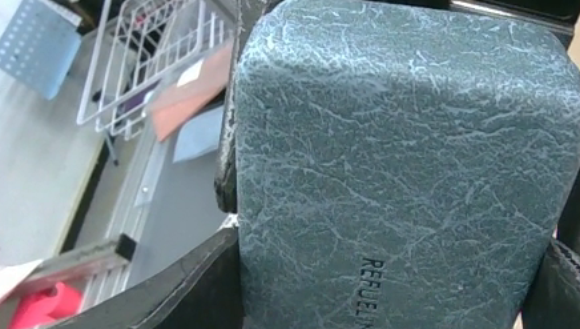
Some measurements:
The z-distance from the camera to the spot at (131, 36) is 141.2 cm.
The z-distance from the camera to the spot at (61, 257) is 87.9 cm.
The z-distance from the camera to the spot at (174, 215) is 80.3 cm.
